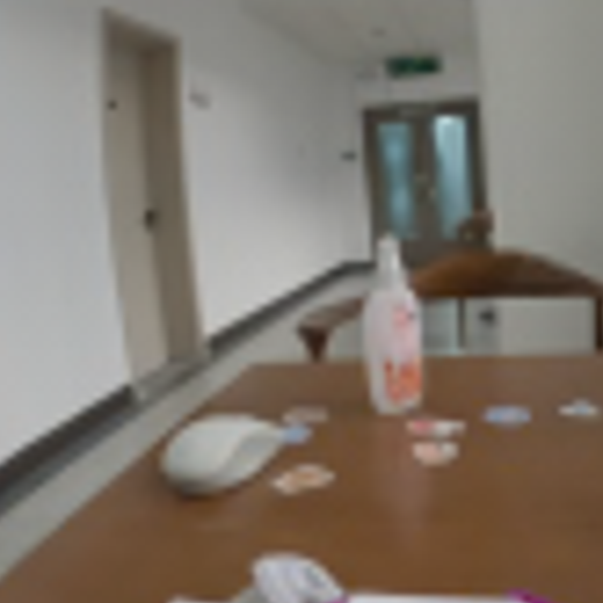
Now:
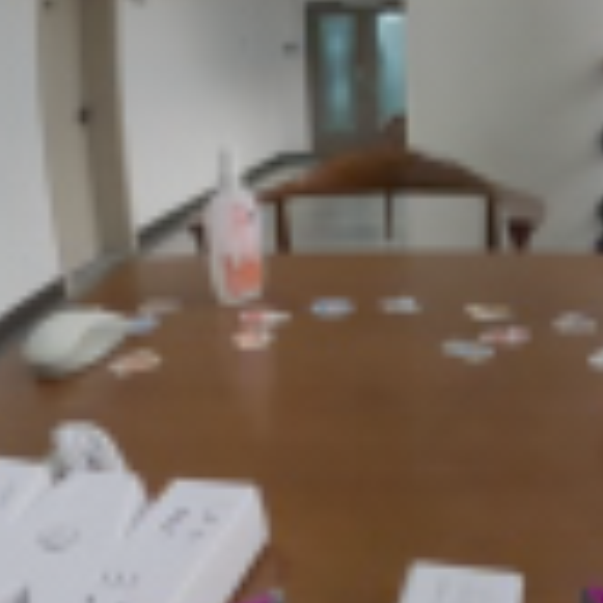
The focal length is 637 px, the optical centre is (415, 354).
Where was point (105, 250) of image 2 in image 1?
[173, 358]
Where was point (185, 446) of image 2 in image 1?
[403, 578]
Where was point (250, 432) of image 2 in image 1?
[476, 558]
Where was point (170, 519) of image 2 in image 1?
out of view
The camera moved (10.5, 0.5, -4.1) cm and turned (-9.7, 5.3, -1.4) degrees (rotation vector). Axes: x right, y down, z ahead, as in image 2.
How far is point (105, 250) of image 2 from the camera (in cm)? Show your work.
Match in image 1: (173, 358)
Lens distortion: too large to triangulate
Depth by eye ~ 363.9 cm
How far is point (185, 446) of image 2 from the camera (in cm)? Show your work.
Match in image 1: (403, 578)
Lens distortion: too large to triangulate
Depth by eye ~ 37.7 cm
